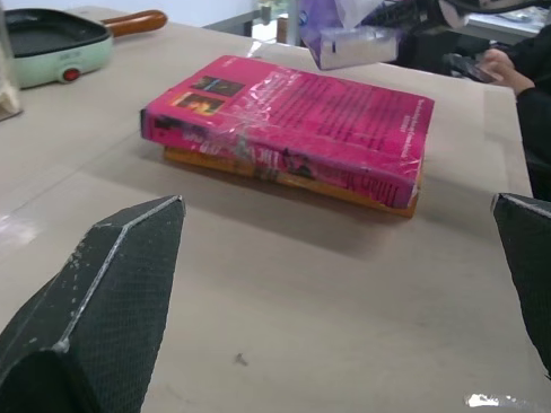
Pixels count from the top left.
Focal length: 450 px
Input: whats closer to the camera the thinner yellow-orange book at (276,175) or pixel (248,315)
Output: pixel (248,315)
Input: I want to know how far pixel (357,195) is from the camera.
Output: approx. 35.5 cm
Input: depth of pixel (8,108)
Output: approx. 47.1 cm
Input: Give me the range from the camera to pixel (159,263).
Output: approx. 8.7 cm
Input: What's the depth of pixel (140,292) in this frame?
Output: approx. 7.7 cm
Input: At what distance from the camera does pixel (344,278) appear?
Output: approx. 30.2 cm
